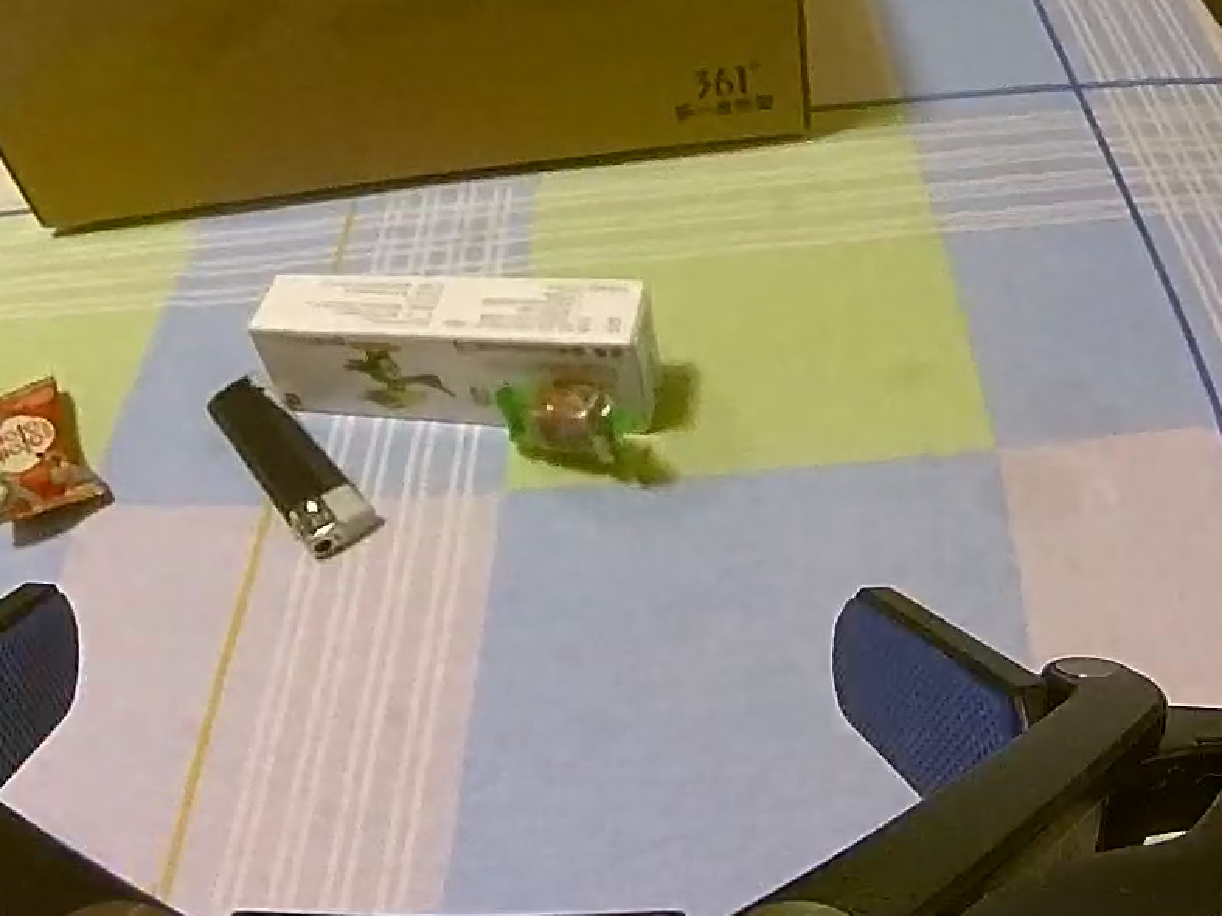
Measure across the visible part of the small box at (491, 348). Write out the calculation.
Physical size ≈ 12.8 cm
Edge pixels: (251, 337), (656, 357)
Apparent size = sqrt((656 - 251)^2 + (357 - 337)^2) = 405 px
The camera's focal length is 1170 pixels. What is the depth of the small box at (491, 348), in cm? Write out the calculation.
Depth = focal length * physical size / apparent size = 1170 * 12.8 / 405 = 37.0 cm
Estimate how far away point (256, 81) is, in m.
0.43
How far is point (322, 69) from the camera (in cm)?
42.2
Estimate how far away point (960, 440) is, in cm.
31.5
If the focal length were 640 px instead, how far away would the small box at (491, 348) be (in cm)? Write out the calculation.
Depth = focal length * physical size / apparent size = 640 * 12.8 / 405 = 20.2 cm
